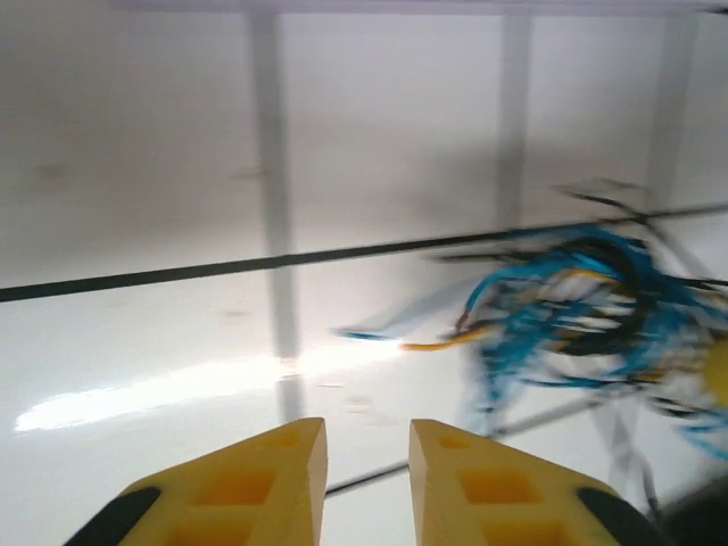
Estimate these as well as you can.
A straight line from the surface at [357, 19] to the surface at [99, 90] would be 8 centimeters long.
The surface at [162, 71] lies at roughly 13 centimeters from the camera.
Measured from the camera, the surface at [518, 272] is 20 centimeters away.
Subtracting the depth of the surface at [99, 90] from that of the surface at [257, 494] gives -5 centimeters.
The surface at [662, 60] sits 21 centimeters from the camera.
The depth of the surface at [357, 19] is 15 centimeters.
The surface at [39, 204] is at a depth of 12 centimeters.
